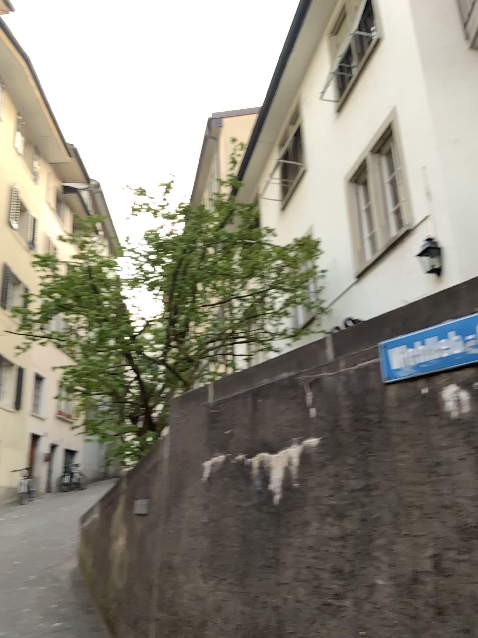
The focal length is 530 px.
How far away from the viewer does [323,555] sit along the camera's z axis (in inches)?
104

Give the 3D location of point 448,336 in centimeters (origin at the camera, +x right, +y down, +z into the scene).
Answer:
(90, 8, 232)

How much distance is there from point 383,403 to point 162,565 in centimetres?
231

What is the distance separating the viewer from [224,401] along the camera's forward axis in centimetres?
370

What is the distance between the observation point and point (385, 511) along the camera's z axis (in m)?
2.40

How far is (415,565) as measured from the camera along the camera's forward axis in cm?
222

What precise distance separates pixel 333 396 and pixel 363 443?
0.33 metres

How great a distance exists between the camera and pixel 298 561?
2764 millimetres

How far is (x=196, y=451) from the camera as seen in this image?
152 inches

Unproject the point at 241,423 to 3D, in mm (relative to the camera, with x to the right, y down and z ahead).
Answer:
(10, 693, 3484)

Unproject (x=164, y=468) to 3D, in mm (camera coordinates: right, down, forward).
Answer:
(-598, 1194, 4227)

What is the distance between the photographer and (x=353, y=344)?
277 centimetres

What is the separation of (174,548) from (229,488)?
78cm

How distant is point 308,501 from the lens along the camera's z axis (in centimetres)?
281

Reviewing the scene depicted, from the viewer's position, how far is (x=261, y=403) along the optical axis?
3.35 m

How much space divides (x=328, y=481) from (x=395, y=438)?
0.47 metres
